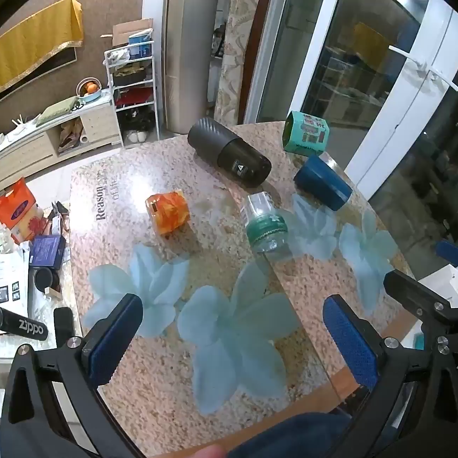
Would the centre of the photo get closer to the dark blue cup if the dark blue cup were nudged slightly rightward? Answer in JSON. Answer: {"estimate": "no"}
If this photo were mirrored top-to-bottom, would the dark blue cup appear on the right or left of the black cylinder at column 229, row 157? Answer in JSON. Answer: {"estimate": "right"}
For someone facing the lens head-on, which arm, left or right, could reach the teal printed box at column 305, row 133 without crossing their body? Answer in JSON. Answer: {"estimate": "left"}
